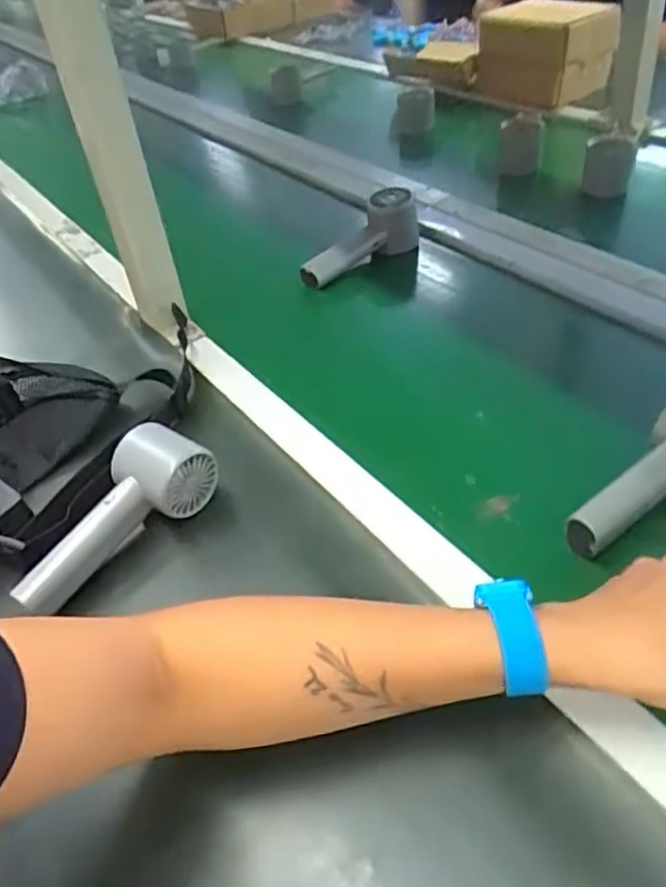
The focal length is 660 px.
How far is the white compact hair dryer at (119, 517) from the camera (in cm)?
48.4
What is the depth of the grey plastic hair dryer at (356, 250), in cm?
75.0
